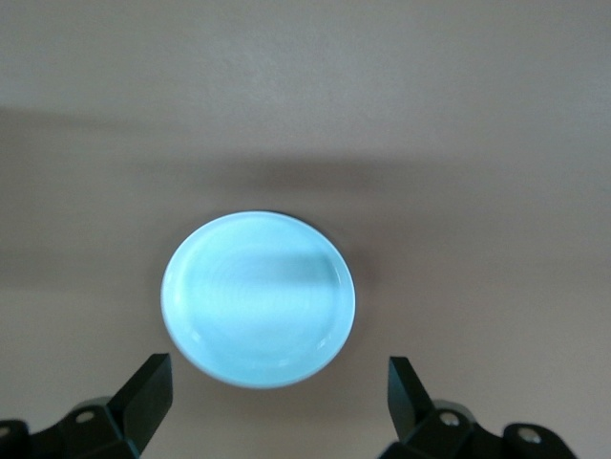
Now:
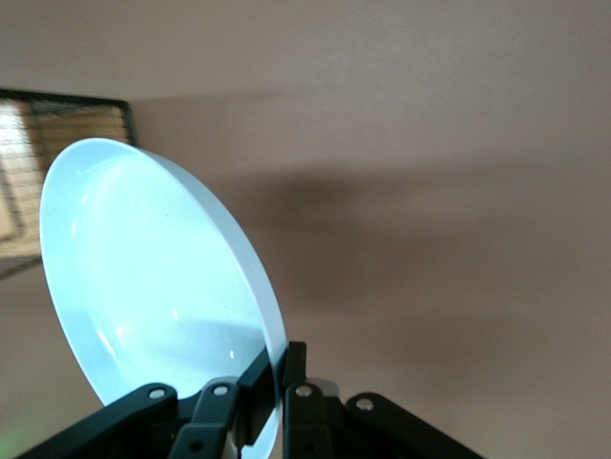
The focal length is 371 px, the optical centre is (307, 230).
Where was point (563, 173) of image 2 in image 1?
[433, 272]
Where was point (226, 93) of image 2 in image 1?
[17, 110]
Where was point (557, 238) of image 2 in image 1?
[420, 341]
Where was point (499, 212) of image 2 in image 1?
[362, 308]
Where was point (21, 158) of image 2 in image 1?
out of view
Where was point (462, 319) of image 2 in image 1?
[313, 422]
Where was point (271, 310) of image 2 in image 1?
moved
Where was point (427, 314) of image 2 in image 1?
[273, 413]
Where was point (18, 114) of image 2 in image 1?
out of view
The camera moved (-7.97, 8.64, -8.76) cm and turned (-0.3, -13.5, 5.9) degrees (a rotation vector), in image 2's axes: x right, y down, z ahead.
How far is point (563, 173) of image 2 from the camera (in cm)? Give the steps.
In image 1: (433, 272)
Lens distortion: small
With the camera's turn undone = (433, 272) rotated by (0.3, 13.5, -5.9) degrees = (545, 255)
Disparity in y = 255 - 173 = 82 px
Pixels from centre = 255 - 230 = 25 px
Depth = (focal length · move down - pixels from centre · move ahead) / disparity = (371 · 8.64 - 25 · (-8.76)) / 82 = (3205.44 - (-219)) / 82 = 3424.44 / 82 = 41.8 cm
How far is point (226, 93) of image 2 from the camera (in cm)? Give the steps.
In image 1: (17, 110)
Lens distortion: small
With the camera's turn undone = (17, 110) rotated by (0.3, 13.5, -5.9) degrees = (129, 147)
Disparity in x = 129 - 226 = -97 px
Pixels from centre = 129 - 307 = -178 px
Depth = (focal length · move right - pixels from centre · move ahead) / disparity = (371 · (-7.97) - (-178) · (-8.76)) / (-97) = (-2956.87 - 1559.28) / (-97) = -4516.15 / (-97) = 46.6 cm
